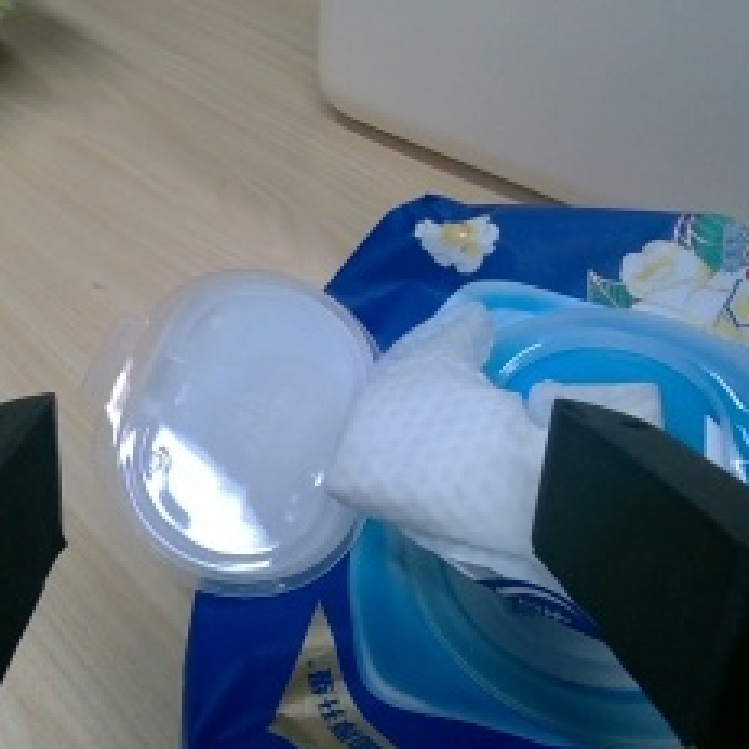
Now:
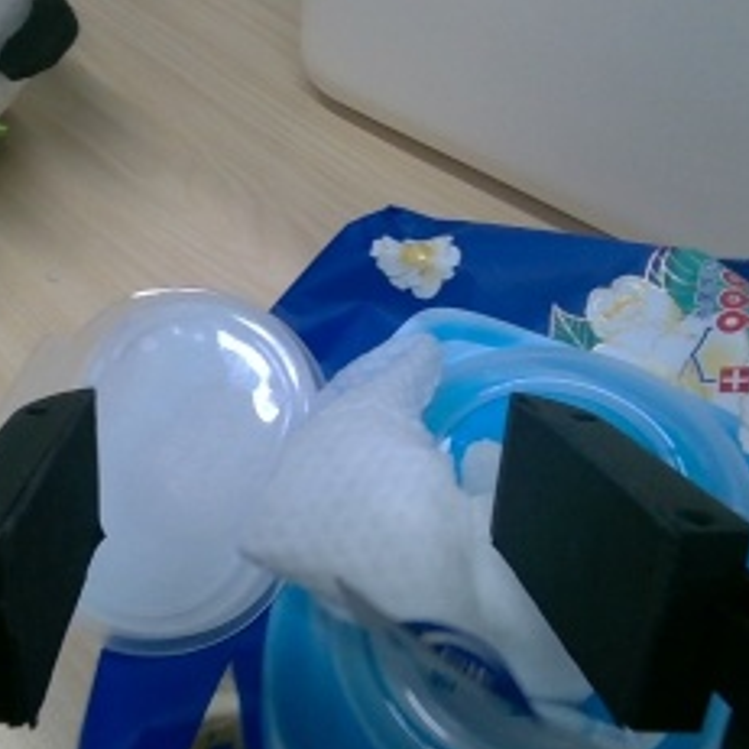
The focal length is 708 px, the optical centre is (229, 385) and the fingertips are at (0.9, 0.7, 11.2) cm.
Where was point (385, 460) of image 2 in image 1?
[458, 401]
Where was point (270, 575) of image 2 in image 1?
[354, 514]
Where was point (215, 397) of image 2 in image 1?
[281, 365]
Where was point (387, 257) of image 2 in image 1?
[430, 237]
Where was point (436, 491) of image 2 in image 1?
[509, 423]
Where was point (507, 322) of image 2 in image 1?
[547, 290]
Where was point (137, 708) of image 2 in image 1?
[237, 642]
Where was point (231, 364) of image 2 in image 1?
[294, 336]
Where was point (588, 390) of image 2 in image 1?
[631, 342]
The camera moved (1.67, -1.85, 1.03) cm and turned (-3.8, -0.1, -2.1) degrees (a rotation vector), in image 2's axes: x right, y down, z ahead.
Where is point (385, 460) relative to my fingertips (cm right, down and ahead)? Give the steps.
Match in image 1: (458, 401)
Lens distortion: small
With the camera's turn undone = (458, 401) rotated by (3.8, 0.1, 2.1) degrees = (460, 362)
Disparity in y = 362 - 460 = -98 px
Pixels from centre = 362 - 385 = -23 px
Depth = (focal length * move down - pixels from centre * move ahead) / disparity = (708 * (-1.85) - (-23) * 1.03) / (-98) = (-1309.8 - (-23.69)) / (-98) = -1286.11 / (-98) = 13.1 cm
Right of the camera = (x - centre x) * depth / focal length = (385 - 229) * 13.1 / 708 = 2.9 cm
Down from the camera = (y - centre y) * depth / focal length = (460 - 385) * 13.1 / 708 = 1.4 cm
From the fingertips = (right, down, depth) - fingertips = (2.9, 1.4, 13.1) - (0.9, 0.7, 11.2) = (2.0, 0.7, 1.9) cm
Between the fingers? no
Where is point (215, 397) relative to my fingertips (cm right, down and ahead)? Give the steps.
Match in image 1: (281, 365)
Lens distortion: small
With the camera's turn undone = (281, 365) rotated by (3.8, 0.1, 2.1) degrees = (284, 320)
Disparity in y = 320 - 397 = -77 px
Pixels from centre = 320 - 385 = -65 px
Depth = (focal length * move down - pixels from centre * move ahead) / disparity = (708 * (-1.85) - (-65) * 1.03) / (-77) = (-1309.8 - (-66.95)) / (-77) = -1242.85 / (-77) = 16.1 cm
Right of the camera = (x - centre x) * depth / focal length = (215 - 229) * 16.1 / 708 = -0.3 cm
Down from the camera = (y - centre y) * depth / focal length = (397 - 385) * 16.1 / 708 = 0.3 cm
From the fingertips = (right, down, depth) - fingertips = (-0.3, 0.3, 16.1) - (0.9, 0.7, 11.2) = (-1.2, -0.4, 4.9) cm
Between the fingers? no
